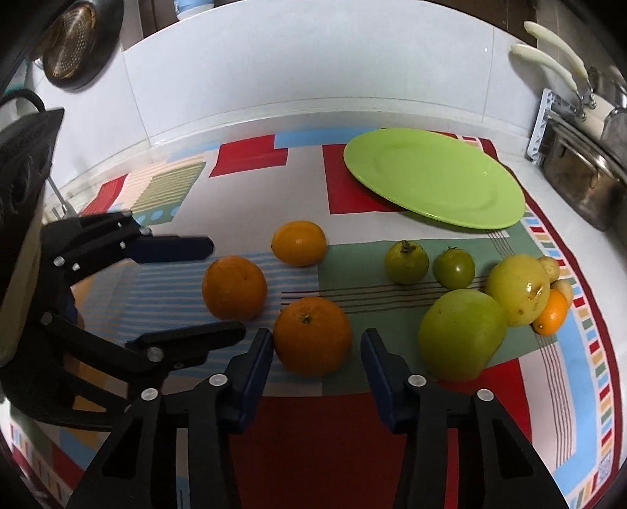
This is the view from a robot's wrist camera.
**How do the surface at [477, 360] and the surface at [242, 107] compare, which is closer to the camera?**
surface at [477, 360]

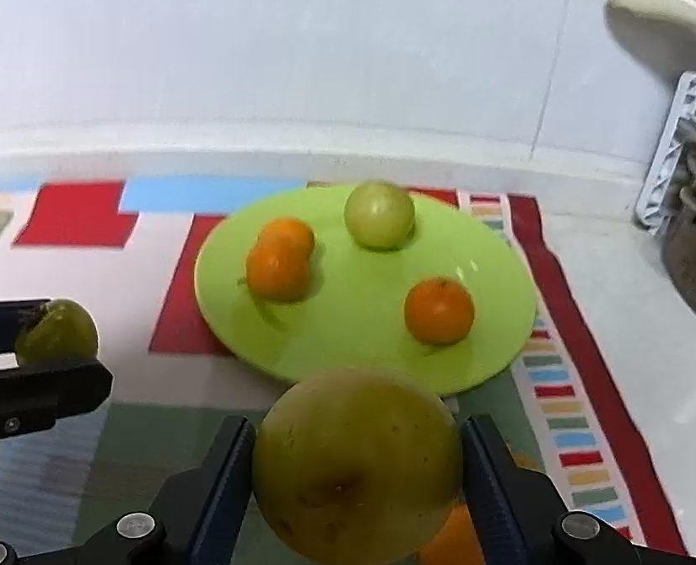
**How do the surface at [553, 363] and the surface at [137, 214] compare, which is closer to the camera?**
surface at [553, 363]

